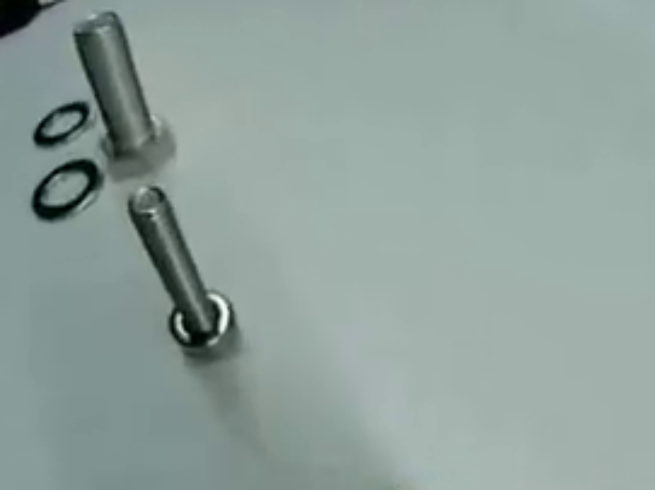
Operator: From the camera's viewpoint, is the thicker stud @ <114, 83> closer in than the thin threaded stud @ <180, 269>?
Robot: nope
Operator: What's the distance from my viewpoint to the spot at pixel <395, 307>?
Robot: The camera is 15.3 cm from the spot at pixel <395, 307>.
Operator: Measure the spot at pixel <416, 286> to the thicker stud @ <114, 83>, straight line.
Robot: That's roughly 13.4 cm.
